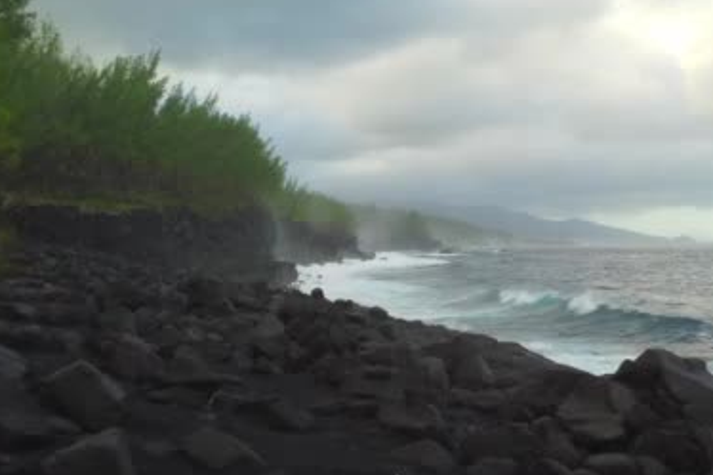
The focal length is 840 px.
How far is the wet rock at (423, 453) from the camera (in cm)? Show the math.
Edge pixels: (391, 451), (455, 464)
Actual size ≈ 37.3 cm
Size in pixels = √((455 − 391)² + (464 − 451)²) = 65 px
Distance from the camera = focal length × actual size / size in pixels = 840 × 37.3 / 65 = 482.0 cm
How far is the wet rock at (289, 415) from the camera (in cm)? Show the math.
Edge pixels: (263, 406), (314, 423)
Actual size ≈ 34.2 cm
Size in pixels = √((314 − 263)² + (423 − 406)²) = 54 px
Distance from the camera = focal length × actual size / size in pixels = 840 × 34.2 / 54 = 532.0 cm
